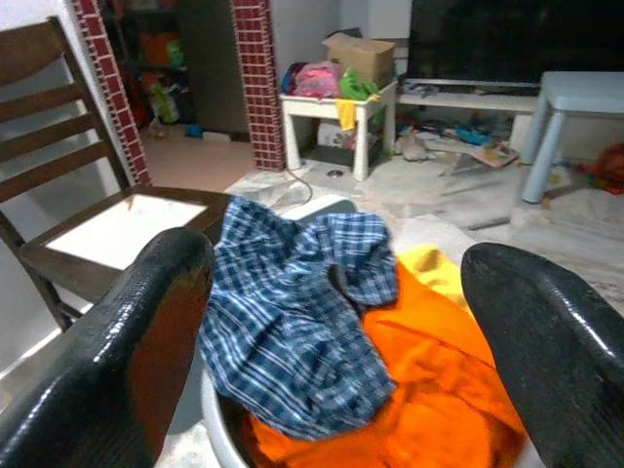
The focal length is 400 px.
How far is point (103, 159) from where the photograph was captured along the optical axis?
45.84 inches

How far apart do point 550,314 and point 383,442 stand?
34.9 centimetres

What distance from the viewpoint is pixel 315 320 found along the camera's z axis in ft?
1.270

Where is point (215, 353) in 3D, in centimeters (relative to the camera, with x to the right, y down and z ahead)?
(-10.0, 11.9, 39.8)

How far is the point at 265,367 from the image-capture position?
14.70 inches

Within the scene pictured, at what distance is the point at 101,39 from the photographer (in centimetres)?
109.1

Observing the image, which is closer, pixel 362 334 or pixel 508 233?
pixel 362 334

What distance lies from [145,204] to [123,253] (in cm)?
22.1

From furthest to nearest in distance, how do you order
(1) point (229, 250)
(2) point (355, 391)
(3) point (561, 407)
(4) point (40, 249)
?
1. (4) point (40, 249)
2. (1) point (229, 250)
3. (2) point (355, 391)
4. (3) point (561, 407)

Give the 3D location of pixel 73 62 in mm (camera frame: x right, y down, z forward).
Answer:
(-624, -450, 1008)

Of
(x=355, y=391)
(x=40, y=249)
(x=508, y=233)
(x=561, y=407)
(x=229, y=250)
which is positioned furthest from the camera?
(x=508, y=233)

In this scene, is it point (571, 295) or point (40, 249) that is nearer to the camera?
point (571, 295)

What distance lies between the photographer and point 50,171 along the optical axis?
96.5 centimetres

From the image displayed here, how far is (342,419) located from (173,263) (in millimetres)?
326

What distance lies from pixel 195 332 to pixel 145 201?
1071 mm

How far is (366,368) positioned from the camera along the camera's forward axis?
36.8 cm

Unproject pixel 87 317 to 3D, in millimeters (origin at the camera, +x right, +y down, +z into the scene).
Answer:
(-36, 13, 63)

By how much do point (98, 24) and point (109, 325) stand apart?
131.1cm

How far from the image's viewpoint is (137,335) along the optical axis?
0.061 meters

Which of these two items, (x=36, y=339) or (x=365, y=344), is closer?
(x=365, y=344)

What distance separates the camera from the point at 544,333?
0.069 metres

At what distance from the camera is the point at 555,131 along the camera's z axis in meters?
1.550

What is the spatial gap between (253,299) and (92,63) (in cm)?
103.4
